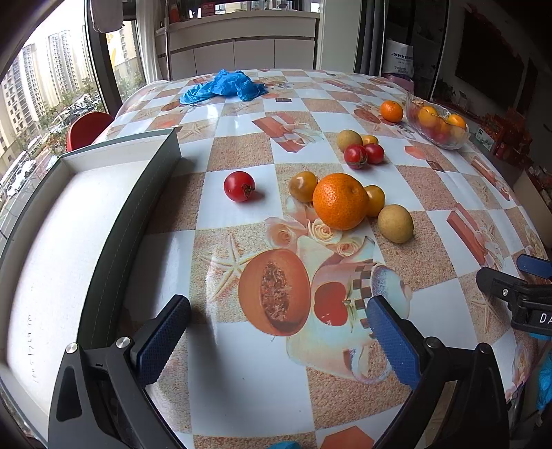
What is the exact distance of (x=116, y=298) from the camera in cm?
10.0

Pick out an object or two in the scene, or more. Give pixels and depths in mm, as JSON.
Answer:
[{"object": "patterned tablecloth", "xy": [242, 149], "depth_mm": 204}]

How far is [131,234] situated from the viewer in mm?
120

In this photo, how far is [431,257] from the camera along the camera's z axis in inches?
5.08

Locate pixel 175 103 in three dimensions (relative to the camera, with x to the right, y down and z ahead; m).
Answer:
(-0.197, -0.256, 0.316)

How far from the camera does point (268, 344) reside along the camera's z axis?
0.330 ft

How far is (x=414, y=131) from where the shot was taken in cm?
26.2

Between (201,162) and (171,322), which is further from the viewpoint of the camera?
(201,162)

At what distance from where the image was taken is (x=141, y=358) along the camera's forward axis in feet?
0.18

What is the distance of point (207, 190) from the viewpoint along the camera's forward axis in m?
0.17

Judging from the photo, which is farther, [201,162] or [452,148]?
[452,148]

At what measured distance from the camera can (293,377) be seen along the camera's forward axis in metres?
0.09

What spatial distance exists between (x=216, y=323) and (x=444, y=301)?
0.488 feet

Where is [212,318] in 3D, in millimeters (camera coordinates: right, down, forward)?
(-36, 46, 108)

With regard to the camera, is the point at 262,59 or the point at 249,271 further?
the point at 262,59

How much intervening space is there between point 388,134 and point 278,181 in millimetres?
190

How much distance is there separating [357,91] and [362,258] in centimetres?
42.5

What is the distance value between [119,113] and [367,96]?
1265 mm
